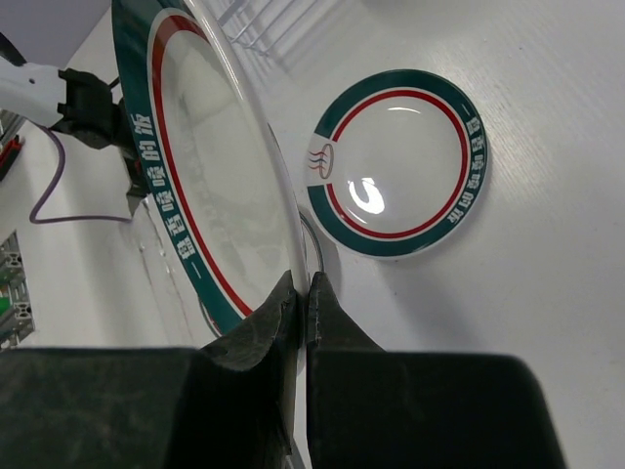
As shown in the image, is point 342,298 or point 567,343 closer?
point 567,343

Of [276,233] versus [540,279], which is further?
[540,279]

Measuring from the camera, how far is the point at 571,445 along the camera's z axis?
0.317 metres

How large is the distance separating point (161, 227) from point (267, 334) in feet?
1.825

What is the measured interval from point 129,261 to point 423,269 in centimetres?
49.3

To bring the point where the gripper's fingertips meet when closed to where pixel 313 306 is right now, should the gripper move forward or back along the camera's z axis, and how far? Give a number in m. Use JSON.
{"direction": "back", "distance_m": 0.044}

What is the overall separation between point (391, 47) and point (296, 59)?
0.130 m

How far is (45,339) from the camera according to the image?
0.749 m

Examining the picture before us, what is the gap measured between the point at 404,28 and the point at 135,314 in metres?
0.570

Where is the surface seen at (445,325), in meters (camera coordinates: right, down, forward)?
(0.123, 0.092, 0.376)

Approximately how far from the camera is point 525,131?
35.5cm

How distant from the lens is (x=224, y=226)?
23.9 centimetres

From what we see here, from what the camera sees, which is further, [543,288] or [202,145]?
[543,288]

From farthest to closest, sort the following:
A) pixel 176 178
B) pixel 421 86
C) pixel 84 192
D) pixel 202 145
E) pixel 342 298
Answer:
pixel 84 192 > pixel 342 298 > pixel 421 86 > pixel 176 178 > pixel 202 145

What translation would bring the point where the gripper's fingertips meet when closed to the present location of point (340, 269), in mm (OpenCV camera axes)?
(28, 24, 290)

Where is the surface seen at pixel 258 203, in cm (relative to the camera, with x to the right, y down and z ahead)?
(-3.2, -1.5, 19.8)

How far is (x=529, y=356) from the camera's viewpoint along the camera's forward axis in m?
0.338

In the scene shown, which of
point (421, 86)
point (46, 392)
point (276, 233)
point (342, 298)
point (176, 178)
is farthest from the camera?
point (342, 298)

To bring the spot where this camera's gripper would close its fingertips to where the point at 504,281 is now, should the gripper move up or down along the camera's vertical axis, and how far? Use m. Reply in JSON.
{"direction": "down", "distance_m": 0.027}

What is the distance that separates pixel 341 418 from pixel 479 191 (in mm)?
355

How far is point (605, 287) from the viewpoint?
0.314m

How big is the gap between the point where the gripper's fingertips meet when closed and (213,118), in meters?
0.106

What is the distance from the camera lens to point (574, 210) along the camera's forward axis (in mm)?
330

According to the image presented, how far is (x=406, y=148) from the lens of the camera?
1.350 ft

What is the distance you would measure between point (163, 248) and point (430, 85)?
444 mm

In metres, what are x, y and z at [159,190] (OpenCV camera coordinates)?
(-0.112, -0.030, 0.268)

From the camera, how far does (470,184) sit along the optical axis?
361 millimetres
